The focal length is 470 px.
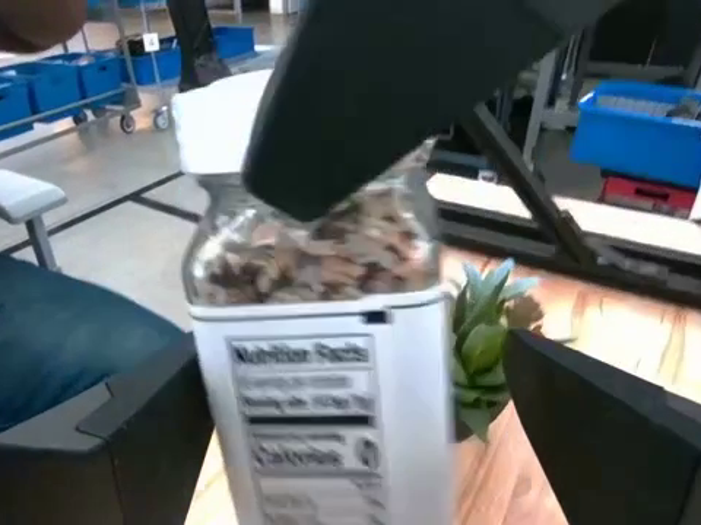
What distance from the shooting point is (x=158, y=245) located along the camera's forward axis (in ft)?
6.335

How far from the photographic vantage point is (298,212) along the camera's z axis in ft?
0.211

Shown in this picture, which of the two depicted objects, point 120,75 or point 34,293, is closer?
point 34,293

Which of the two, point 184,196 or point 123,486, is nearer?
point 123,486

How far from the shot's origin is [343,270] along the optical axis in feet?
0.228

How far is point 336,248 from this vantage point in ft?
0.226

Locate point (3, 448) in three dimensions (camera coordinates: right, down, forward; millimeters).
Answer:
(-30, 16, 39)

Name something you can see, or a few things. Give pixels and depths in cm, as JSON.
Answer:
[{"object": "shaker", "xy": [314, 350], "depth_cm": 7.4}]

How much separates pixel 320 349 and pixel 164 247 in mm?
2013

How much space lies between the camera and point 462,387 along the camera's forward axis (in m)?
0.269

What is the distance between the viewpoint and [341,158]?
0.060 m

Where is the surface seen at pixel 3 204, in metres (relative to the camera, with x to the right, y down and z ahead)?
(-0.525, -0.087, 0.682)

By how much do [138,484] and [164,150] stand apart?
3.107m

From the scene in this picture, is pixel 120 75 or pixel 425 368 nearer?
pixel 425 368

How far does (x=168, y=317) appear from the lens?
5.090 feet

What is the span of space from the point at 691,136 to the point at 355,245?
184.8 cm

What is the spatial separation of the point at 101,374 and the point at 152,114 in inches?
119.39

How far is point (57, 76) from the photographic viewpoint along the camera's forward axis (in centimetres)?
268.6
